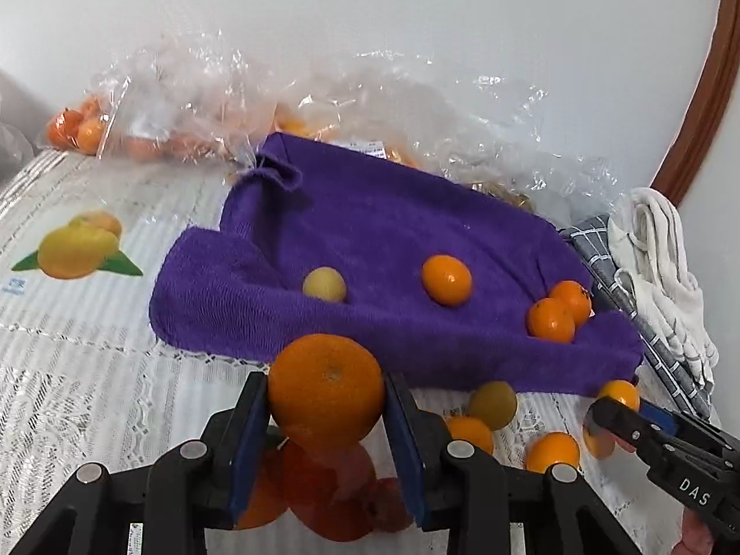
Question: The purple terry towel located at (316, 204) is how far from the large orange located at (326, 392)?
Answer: Around 208 mm

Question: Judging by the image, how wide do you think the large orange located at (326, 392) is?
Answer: Around 35 mm

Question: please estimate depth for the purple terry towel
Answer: Around 282 mm

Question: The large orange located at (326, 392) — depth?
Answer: Around 99 mm

